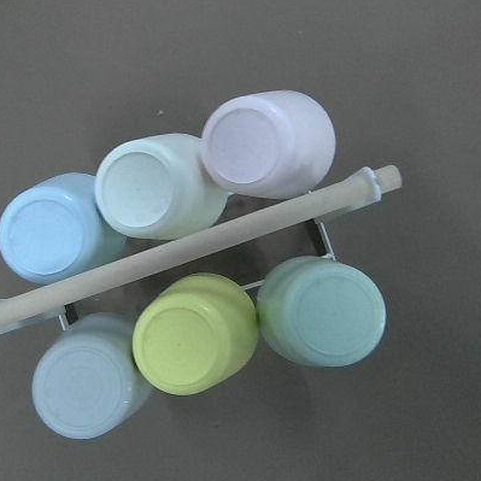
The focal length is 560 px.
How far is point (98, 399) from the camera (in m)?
0.313
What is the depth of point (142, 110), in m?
0.487
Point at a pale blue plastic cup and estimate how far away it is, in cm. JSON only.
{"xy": [320, 308], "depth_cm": 31.0}
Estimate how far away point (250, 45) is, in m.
0.488
